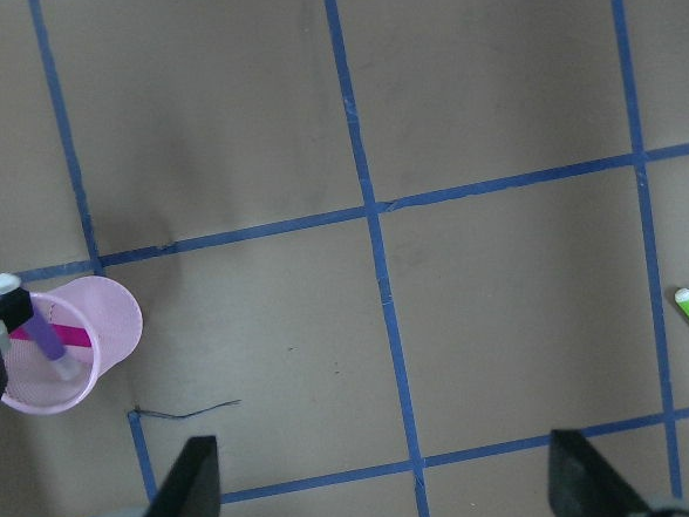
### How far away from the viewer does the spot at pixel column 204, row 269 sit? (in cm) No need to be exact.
approximately 48 centimetres

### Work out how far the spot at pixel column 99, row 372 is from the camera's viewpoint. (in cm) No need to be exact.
approximately 39 centimetres

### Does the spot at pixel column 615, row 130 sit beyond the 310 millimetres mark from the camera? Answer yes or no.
yes

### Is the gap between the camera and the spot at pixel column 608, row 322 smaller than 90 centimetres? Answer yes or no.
yes

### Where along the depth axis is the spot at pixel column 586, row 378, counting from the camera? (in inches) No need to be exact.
approximately 20 inches

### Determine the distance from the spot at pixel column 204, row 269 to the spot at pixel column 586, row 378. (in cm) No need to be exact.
approximately 36 centimetres

